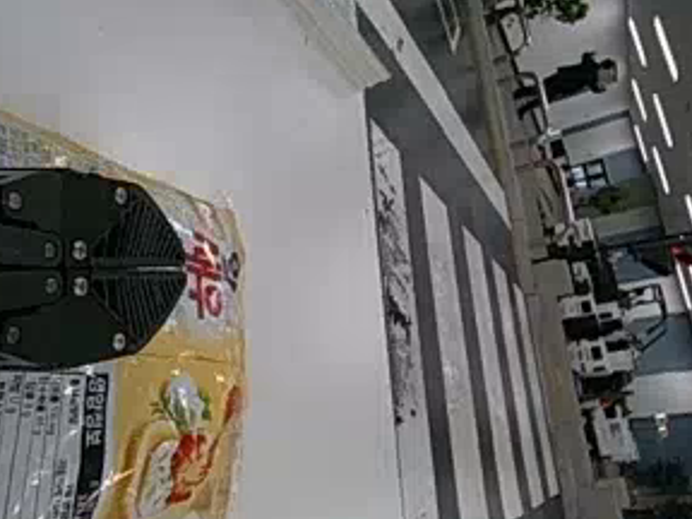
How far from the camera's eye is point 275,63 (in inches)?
20.04

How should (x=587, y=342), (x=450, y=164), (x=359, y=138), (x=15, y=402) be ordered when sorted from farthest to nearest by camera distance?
(x=587, y=342)
(x=450, y=164)
(x=359, y=138)
(x=15, y=402)

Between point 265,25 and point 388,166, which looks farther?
point 388,166

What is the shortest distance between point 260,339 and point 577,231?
9.12m

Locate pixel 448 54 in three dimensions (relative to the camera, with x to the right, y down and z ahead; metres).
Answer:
(1.066, -2.150, 5.459)

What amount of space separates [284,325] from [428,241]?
3.06 meters

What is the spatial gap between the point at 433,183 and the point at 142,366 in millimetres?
3716

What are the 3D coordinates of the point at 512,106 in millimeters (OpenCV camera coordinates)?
(2655, -2431, 8305)

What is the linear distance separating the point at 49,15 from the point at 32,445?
0.24 metres

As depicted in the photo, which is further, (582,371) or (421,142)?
(582,371)

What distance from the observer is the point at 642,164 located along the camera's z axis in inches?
542.57

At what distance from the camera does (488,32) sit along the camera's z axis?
27.033 ft

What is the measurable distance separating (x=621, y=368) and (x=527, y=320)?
3.76m

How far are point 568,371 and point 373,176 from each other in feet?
18.48

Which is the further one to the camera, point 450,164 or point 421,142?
point 450,164

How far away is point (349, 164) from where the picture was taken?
1.993ft

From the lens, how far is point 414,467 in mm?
2419

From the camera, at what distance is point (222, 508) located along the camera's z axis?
27.5 cm

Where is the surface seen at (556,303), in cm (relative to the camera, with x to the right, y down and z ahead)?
(305.0, 64.7, 755.4)

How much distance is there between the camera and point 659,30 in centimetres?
856.1

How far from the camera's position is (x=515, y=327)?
5345 millimetres

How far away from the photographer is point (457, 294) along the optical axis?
3.72 metres

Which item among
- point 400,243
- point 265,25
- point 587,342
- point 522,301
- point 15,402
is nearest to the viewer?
point 15,402
